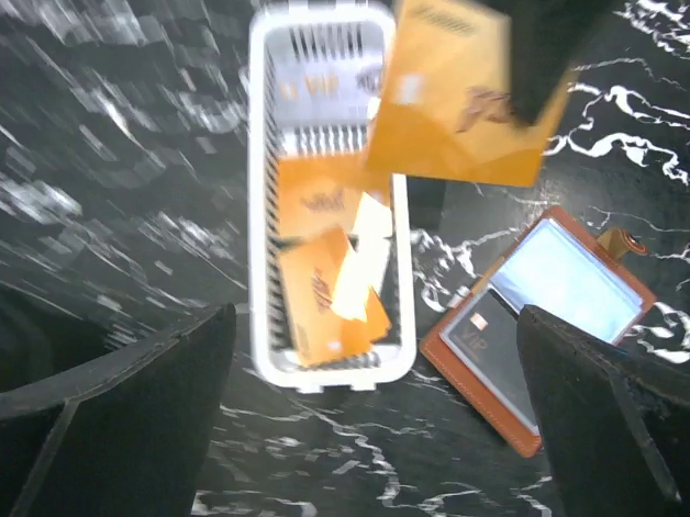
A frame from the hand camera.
Which arrow key, left or right, moves a cursor on this image from the dark grey card at (478, 335) toward the orange-gold card at (340, 319)?
A. left B. right

A

From the middle of the image, which direction, right or left, should a sideways sweep go so that it meets the dark grey card at (478, 335) on its way to the border?
A. right B. left

A

